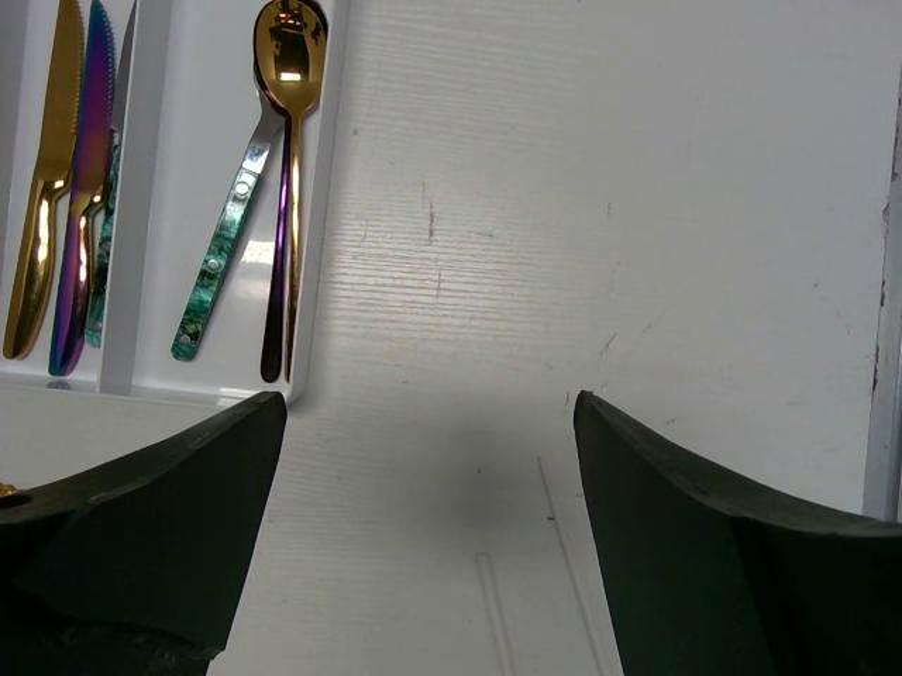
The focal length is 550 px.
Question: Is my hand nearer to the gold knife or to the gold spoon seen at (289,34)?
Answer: the gold spoon

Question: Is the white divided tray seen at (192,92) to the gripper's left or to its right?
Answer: left

